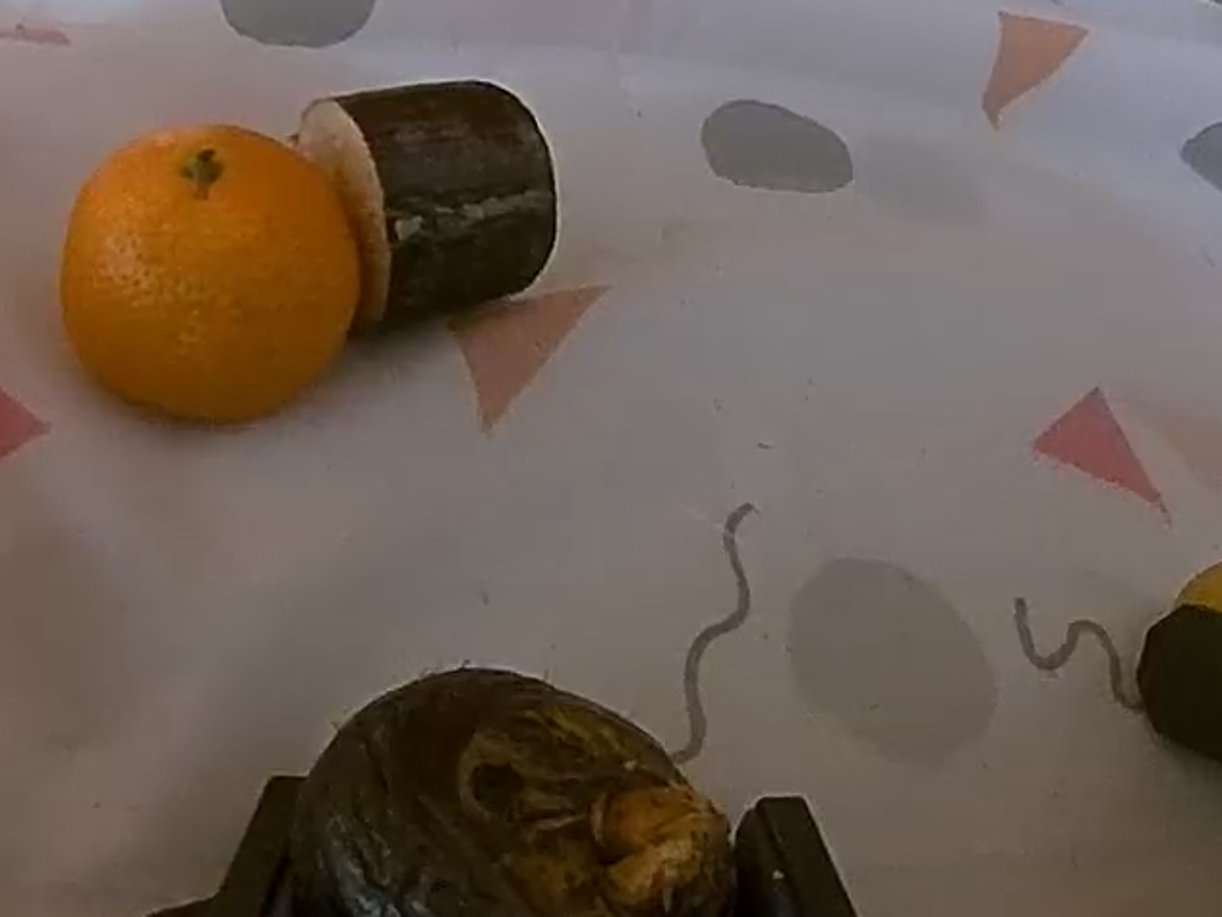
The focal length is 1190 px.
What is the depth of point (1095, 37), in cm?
24.3
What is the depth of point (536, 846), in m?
0.096
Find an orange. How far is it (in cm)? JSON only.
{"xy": [213, 264], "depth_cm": 13.8}
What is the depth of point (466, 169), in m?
0.157
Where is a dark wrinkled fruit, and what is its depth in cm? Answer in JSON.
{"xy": [515, 883], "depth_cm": 9.3}
